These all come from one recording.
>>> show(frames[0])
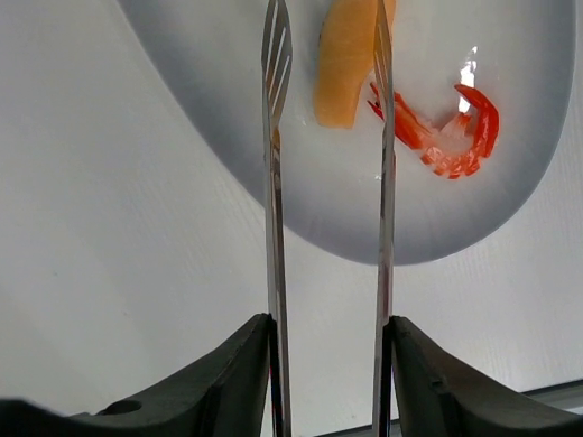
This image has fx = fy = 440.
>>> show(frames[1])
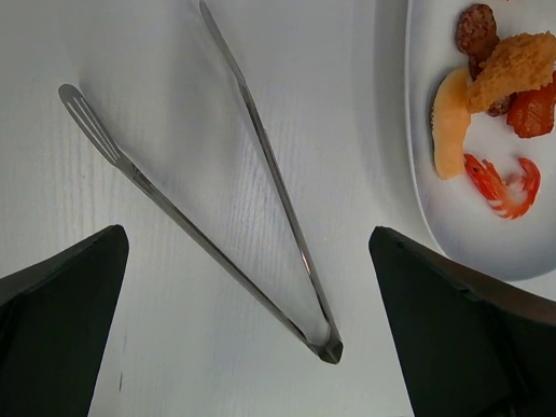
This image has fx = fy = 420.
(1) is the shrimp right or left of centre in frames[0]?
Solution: Right.
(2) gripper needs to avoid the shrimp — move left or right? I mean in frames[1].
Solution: Left.
